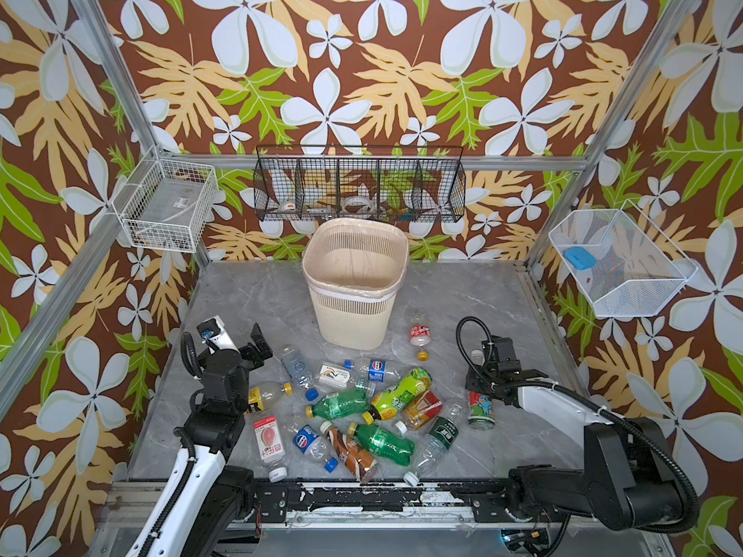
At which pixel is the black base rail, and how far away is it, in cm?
(294, 503), 76.4 cm
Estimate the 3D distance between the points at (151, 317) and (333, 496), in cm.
67.1
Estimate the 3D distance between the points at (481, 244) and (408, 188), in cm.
39.5
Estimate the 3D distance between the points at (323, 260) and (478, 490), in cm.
68.2
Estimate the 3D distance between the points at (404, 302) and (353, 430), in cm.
45.3
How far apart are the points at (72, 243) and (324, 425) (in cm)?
66.1
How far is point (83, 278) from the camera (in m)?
0.656
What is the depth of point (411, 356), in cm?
98.7
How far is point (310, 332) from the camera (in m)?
1.045
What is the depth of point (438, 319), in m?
1.079
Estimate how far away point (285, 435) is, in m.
0.823
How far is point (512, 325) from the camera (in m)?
1.066
